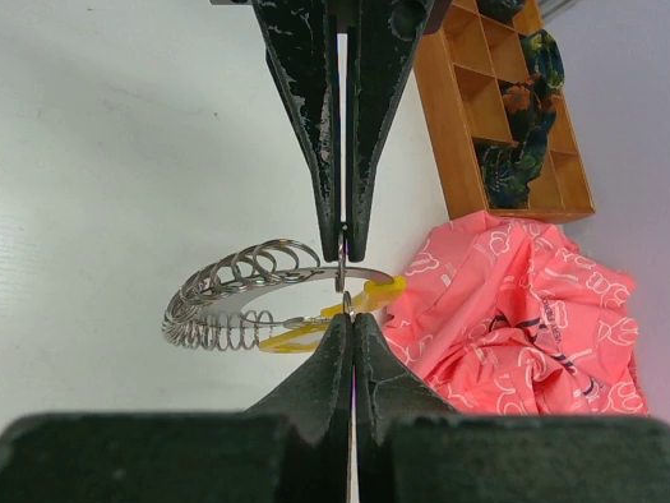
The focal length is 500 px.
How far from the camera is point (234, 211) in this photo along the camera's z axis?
0.389 m

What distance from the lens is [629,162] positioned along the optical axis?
65.8 cm

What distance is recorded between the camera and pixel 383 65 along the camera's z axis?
0.123m

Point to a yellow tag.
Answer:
[287, 335]

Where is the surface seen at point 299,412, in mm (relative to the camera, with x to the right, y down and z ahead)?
(-6, 25, 77)

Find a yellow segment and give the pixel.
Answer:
(377,295)

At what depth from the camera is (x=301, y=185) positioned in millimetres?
434

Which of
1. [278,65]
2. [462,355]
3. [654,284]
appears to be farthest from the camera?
[654,284]

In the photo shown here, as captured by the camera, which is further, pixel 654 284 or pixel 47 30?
pixel 654 284

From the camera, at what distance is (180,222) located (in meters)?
0.361

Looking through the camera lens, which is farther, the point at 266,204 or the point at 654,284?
the point at 654,284

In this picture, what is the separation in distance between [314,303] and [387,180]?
0.160 m

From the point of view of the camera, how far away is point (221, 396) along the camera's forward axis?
1.134ft

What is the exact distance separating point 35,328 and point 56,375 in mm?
30

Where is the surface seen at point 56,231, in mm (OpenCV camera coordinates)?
(-170, -12, 312)

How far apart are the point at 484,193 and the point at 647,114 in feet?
1.066

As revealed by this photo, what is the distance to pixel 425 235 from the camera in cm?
51.3

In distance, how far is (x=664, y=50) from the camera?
0.644 metres

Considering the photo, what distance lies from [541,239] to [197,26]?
44.7 cm
